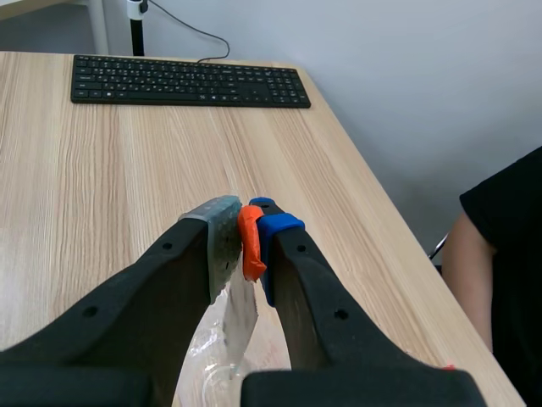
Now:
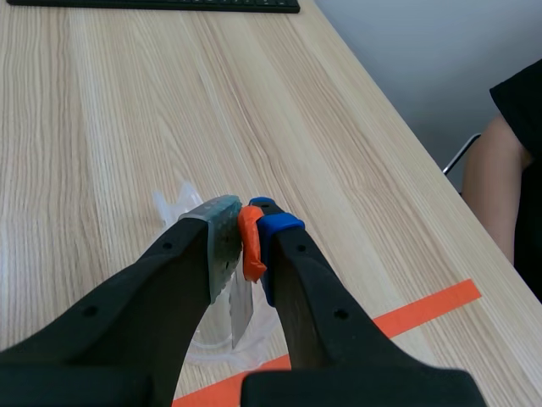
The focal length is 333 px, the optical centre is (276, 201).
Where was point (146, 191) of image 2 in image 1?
hidden
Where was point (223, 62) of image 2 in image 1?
[244, 155]
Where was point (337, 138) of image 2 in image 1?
[339, 228]
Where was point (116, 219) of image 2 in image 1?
hidden
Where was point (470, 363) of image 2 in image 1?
out of view
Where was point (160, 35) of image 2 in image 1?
[192, 129]
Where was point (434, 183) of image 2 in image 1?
[423, 272]
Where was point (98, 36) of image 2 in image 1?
[141, 131]
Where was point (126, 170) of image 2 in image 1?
hidden
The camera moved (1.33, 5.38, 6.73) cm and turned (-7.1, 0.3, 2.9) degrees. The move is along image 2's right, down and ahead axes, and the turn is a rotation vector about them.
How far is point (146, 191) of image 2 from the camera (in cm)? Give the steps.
Same point in image 1: hidden, so can't triangulate
Depth: about 32.1 cm
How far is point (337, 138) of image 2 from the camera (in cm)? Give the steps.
Same point in image 1: (339, 228)
Lens distortion: small
Without the rotation = (339, 228) rotated by (7.1, -0.3, -2.9) degrees = (337, 184)
Parallax in y = 184 - 138 = 46 px
Pixels from centre = 184 - 201 = -17 px
Depth = (focal length * move down - pixels from centre * move ahead) / parallax = (333 * 5.38 - (-17) * 6.73) / 46 = (1791.54 - (-114.41)) / 46 = 1905.95 / 46 = 41.4 cm
